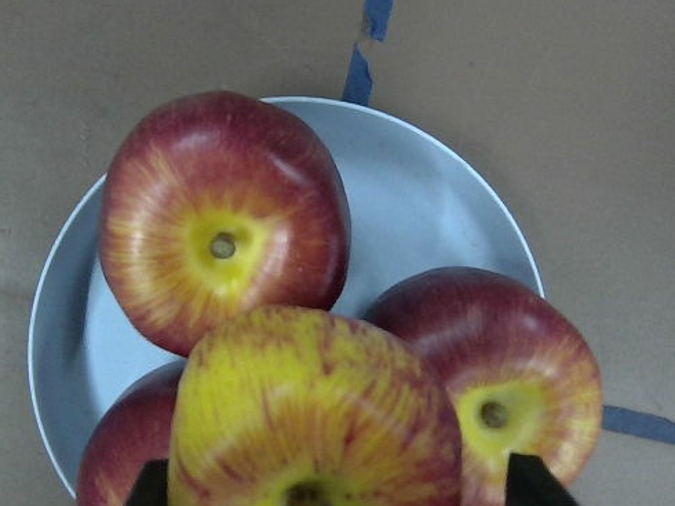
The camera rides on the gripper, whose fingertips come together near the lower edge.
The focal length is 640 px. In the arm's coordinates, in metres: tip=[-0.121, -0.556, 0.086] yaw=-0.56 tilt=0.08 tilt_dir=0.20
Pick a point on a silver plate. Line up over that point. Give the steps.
Silver plate: pixel (424, 214)
Spot straight below the gripper: (339, 482)
Error right in the image ≈ 0.042 m
Error up in the image ≈ 0.067 m
Image right, in the arm's axes = (cos(yaw), sin(yaw)) = (cos(-0.56), sin(-0.56)) = (0.847, -0.531)
Image up, in the arm's axes = (-sin(yaw), cos(yaw)) = (0.531, 0.847)
Move = error right × image right + error up × image up = 0.042 × (0.847, -0.531) + 0.067 × (0.531, 0.847) = (0.071, 0.034) m
New position = tip + move = (-0.121, -0.556) + (0.071, 0.034) = (-0.050, -0.522) m
Length of the move = √(0.071² + 0.034²) = 0.079 m
Lined up before moving (within 0.02 m)? 0.079 ≥ 0.02, so no
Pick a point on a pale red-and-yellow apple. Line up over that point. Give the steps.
Pale red-and-yellow apple: pixel (314, 466)
Spot straight below the gripper: (339, 482)
Error right in the image ≈ -0.010 m
Error up in the image ≈ 0.021 m
Image right, in the arm's axes = (cos(yaw), sin(yaw)) = (cos(-0.56), sin(-0.56)) = (0.847, -0.531)
Image up, in the arm's axes = (-sin(yaw), cos(yaw)) = (0.531, 0.847)
Move = error right × image right + error up × image up = -0.010 × (0.847, -0.531) + 0.021 × (0.531, 0.847) = (0.003, 0.023) m
New position = tip + move = (-0.121, -0.556) + (0.003, 0.023) = (-0.118, -0.533) m
Length of the move = √(0.003² + 0.023²) = 0.023 m
Lined up before moving (within 0.02 m)? 0.023 ≥ 0.02, so no
